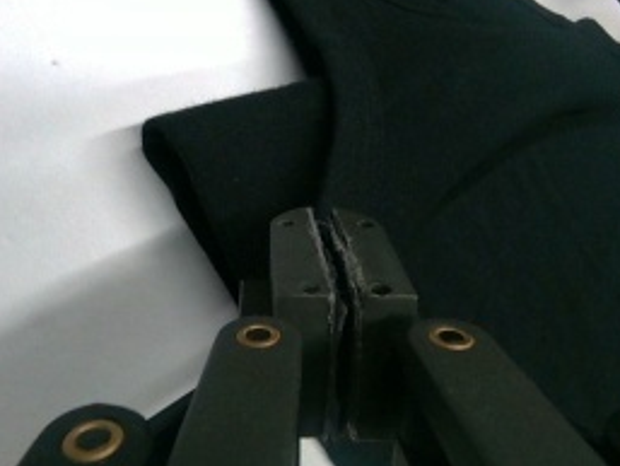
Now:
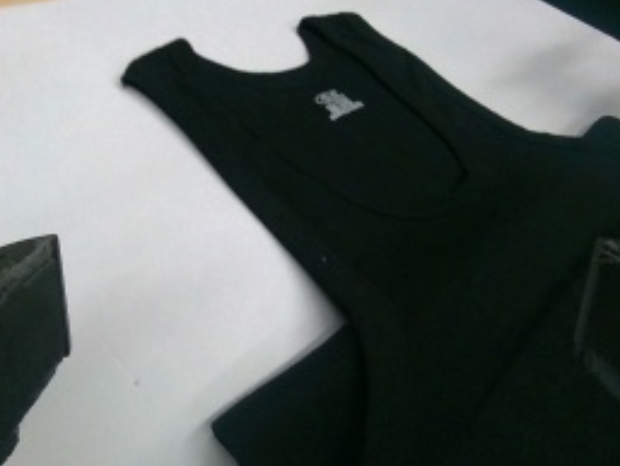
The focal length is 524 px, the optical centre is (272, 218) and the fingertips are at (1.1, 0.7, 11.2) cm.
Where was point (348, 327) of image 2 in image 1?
[310, 77]
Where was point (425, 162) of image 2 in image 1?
out of view
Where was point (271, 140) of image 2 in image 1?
out of view
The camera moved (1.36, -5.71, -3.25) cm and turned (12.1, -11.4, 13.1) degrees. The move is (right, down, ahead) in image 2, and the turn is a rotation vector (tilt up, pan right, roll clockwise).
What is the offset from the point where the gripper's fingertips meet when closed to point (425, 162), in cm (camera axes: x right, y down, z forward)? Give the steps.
In image 1: out of view, so can't triangulate
Depth ≈ 30.7 cm
Right of the camera = (x - centre x) × depth / focal length = (425 - 272) × 30.7 / 524 = 9.0 cm
Down from the camera = (y - centre y) × depth / focal length = (162 - 218) × 30.7 / 524 = -3.3 cm
Offset = (right, down, depth) - fingertips = (9.0, -3.3, 30.7) - (1.1, 0.7, 11.2) = (7.9, -4.0, 19.5) cm
Between the fingers? no
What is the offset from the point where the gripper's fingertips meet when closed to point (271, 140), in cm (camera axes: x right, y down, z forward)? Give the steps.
In image 1: out of view, so can't triangulate
Depth ≈ 28.6 cm
Right of the camera = (x - centre x) × depth / focal length = (271 - 272) × 28.6 / 524 = -0.1 cm
Down from the camera = (y - centre y) × depth / focal length = (140 - 218) × 28.6 / 524 = -4.3 cm
Offset = (right, down, depth) - fingertips = (-0.1, -4.3, 28.6) - (1.1, 0.7, 11.2) = (-1.2, -5.0, 17.4) cm
Between the fingers? no
